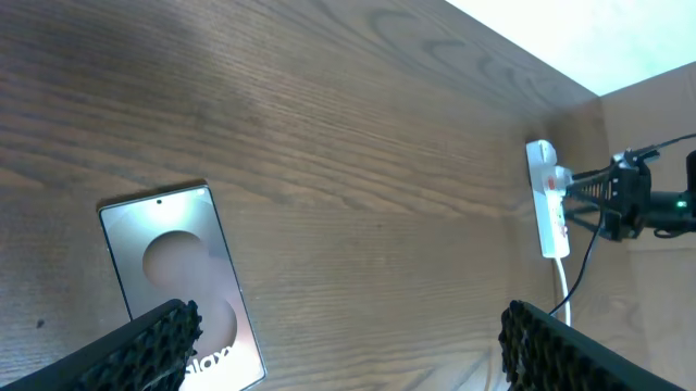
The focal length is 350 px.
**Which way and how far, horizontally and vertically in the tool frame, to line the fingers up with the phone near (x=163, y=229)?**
13.7 centimetres left, then 6.4 centimetres down

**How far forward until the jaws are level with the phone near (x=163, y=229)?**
Around 14.9 centimetres

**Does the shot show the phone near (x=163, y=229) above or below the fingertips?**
Above

